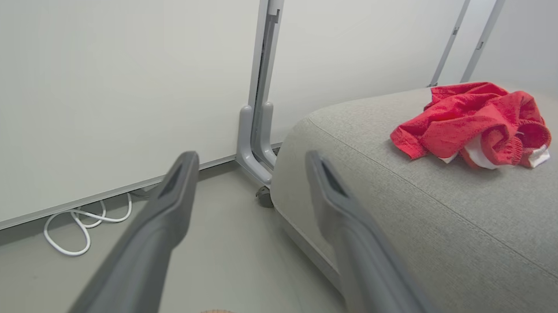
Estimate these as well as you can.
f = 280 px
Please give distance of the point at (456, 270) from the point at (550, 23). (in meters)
1.248 m
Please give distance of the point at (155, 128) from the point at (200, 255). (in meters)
0.313 m
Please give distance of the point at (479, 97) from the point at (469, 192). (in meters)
0.164 m
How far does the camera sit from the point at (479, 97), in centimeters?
44.5 cm
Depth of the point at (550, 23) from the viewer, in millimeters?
1047 mm
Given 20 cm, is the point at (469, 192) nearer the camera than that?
no
